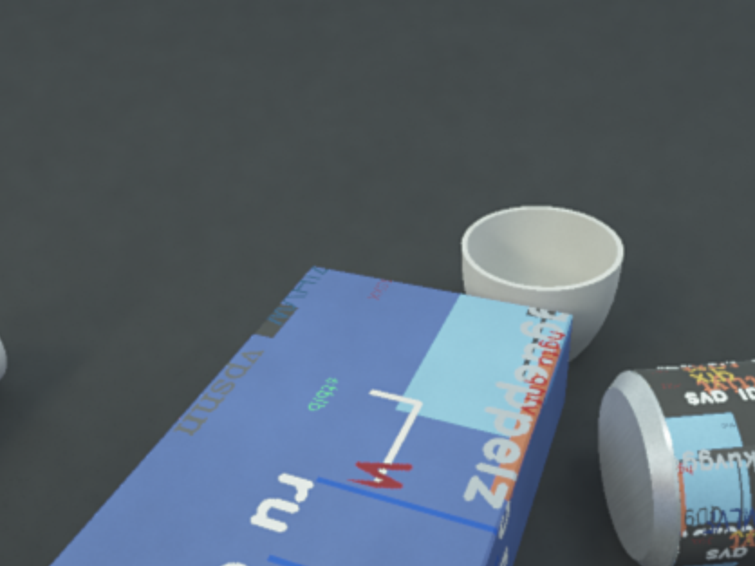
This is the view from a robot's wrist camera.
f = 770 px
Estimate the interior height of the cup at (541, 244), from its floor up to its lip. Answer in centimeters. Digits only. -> 4
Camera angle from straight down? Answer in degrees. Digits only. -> 56
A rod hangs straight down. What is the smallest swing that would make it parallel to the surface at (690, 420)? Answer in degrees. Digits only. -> 73
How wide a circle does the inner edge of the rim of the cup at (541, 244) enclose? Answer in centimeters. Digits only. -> 5
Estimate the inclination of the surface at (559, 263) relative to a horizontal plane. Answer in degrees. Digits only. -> 77
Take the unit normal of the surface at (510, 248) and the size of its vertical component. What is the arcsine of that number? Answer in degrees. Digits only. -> 8
